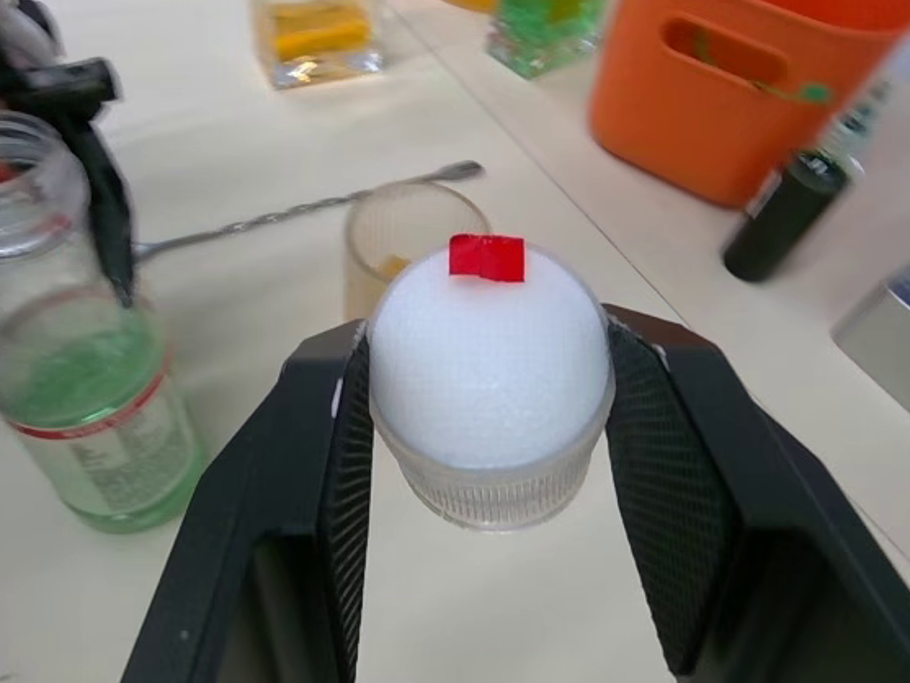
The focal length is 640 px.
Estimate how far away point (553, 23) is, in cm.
51.9
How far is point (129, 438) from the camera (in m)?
0.236
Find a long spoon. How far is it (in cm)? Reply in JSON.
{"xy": [309, 208], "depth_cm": 42.3}
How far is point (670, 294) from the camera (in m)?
0.410
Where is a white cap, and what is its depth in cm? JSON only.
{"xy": [487, 373], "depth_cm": 8.8}
